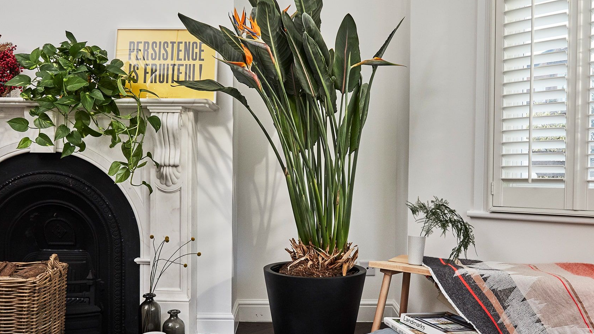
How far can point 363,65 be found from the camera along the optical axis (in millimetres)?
2809

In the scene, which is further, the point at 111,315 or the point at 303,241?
the point at 111,315

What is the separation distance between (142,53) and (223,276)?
1.29m

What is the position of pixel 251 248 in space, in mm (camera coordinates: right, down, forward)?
(-286, 513, 2770)

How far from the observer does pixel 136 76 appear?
2.37 meters

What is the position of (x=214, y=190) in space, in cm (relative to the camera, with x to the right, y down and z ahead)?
(-45, 13, 243)

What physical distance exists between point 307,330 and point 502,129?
4.16 ft

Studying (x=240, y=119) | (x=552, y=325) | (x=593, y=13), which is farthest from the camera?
(x=240, y=119)

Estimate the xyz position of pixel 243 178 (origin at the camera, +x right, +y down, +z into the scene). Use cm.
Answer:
(-34, 7, 278)

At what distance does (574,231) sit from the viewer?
181 centimetres

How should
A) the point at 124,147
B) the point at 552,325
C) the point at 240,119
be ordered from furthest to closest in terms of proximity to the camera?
the point at 240,119 > the point at 124,147 > the point at 552,325

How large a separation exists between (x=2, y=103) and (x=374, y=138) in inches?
79.1

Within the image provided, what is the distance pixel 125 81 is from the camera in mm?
2155

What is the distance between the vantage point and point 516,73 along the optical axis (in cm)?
198

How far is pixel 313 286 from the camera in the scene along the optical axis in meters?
1.79

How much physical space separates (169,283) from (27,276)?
623mm

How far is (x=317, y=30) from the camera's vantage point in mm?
1816

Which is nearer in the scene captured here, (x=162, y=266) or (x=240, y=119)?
(x=162, y=266)

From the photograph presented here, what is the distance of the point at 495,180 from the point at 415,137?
476mm

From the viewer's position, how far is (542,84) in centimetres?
189

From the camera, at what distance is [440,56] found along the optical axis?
223 cm

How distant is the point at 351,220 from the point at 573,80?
4.71 feet

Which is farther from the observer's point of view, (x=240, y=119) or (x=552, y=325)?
(x=240, y=119)
